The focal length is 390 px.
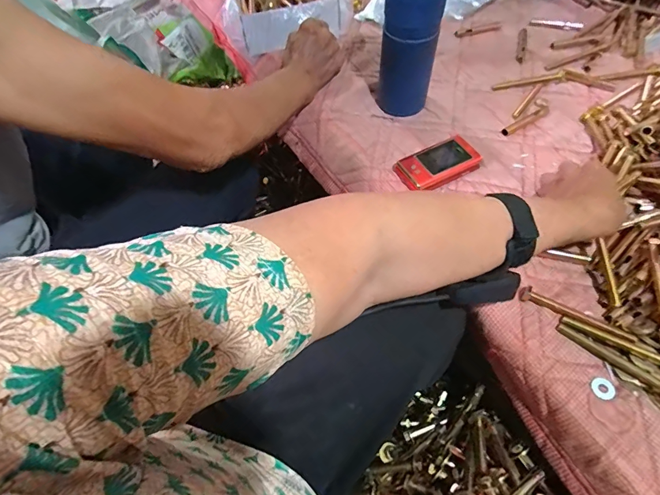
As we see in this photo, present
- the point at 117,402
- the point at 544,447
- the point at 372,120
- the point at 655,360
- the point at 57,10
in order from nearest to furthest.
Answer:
the point at 117,402
the point at 655,360
the point at 544,447
the point at 372,120
the point at 57,10

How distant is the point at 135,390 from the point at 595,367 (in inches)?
16.33

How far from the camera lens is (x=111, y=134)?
1.146 feet

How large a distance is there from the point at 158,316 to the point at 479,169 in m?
0.472

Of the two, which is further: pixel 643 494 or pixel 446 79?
pixel 446 79

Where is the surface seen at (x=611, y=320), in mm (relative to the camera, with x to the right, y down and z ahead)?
(287, 74, 393)

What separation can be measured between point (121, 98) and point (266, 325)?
272 millimetres

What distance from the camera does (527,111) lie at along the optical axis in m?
0.575

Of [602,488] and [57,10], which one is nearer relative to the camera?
[602,488]

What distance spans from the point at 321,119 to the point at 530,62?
0.371 meters

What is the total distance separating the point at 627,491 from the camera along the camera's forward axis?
0.330m

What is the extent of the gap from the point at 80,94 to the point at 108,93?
0.022 m

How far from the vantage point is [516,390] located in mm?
424

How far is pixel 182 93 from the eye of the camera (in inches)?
14.73

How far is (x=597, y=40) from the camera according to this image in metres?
0.660

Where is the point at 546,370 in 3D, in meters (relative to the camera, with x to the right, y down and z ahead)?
(0.213, 0.120, 0.379)

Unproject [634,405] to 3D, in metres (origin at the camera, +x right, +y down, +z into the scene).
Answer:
(0.281, 0.146, 0.356)

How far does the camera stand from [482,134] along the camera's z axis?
558mm

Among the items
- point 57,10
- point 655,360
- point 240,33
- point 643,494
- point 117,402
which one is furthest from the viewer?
point 57,10

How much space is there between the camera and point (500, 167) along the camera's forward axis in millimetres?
520

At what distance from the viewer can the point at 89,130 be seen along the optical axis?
33.7 centimetres

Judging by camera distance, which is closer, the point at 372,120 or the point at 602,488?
the point at 602,488

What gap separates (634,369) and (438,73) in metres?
0.498
